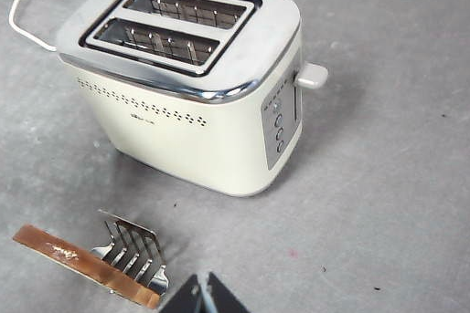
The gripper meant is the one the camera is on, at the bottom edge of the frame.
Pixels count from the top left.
What's the planar correction from the current tool axis to the toaster, in millimeters? Answer in JSON. Use signs: + is right and up.

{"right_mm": -11, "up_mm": 46}

Forward distance along the gripper's axis, fingertips to the toaster, in millimeters? Answer in JSON.

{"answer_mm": 277}

